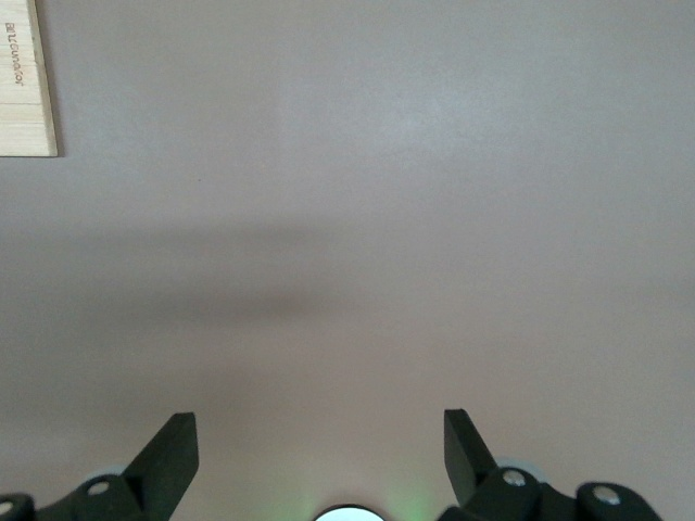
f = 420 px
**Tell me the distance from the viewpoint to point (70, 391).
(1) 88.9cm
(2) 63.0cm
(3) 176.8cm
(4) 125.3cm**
2

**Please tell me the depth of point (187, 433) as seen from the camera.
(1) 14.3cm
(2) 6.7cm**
1

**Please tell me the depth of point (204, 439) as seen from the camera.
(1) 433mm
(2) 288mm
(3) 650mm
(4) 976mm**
3

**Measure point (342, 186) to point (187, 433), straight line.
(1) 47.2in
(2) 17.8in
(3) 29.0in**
2

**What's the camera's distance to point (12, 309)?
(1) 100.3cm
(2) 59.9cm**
2

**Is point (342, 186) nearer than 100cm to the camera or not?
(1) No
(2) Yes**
2

